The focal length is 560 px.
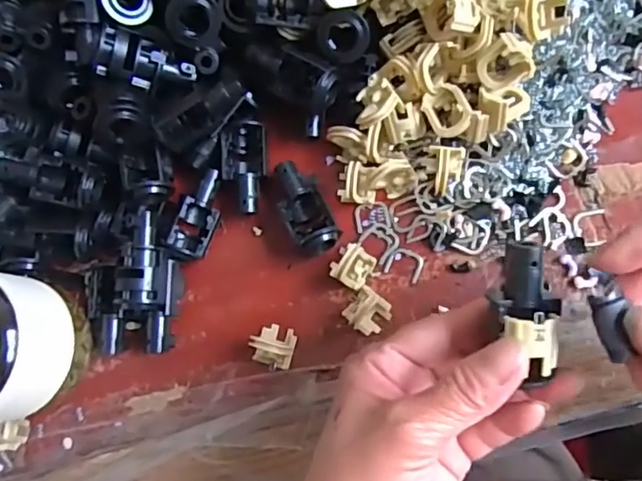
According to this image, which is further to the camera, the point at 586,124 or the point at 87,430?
the point at 87,430

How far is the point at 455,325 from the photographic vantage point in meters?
0.226

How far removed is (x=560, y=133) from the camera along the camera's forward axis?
0.292m

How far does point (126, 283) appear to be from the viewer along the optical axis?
30.0 cm

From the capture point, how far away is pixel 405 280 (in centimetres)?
30.7

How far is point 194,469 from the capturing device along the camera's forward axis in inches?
11.60

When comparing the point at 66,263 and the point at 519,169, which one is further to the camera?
the point at 66,263

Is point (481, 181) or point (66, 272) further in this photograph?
point (66, 272)

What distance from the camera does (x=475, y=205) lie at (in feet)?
0.983

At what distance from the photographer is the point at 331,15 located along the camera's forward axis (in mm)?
287

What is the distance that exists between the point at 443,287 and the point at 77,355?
20.6 cm

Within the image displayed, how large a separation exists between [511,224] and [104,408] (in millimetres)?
252

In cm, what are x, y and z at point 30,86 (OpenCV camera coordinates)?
(-15.8, -8.4, 30.6)

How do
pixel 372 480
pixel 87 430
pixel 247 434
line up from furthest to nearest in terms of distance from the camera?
pixel 87 430, pixel 247 434, pixel 372 480

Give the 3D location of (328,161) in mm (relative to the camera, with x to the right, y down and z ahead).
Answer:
(4, -46, 326)

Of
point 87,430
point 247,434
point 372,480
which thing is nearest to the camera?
point 372,480

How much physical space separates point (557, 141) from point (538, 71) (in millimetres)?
38

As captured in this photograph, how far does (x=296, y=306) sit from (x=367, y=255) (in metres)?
0.049

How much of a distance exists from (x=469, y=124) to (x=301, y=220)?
102 mm

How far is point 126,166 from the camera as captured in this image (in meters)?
0.311

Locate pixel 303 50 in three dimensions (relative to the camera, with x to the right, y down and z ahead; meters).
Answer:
(-0.009, -0.101, 0.300)

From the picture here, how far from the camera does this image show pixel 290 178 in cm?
31.3

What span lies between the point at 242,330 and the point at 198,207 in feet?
0.244
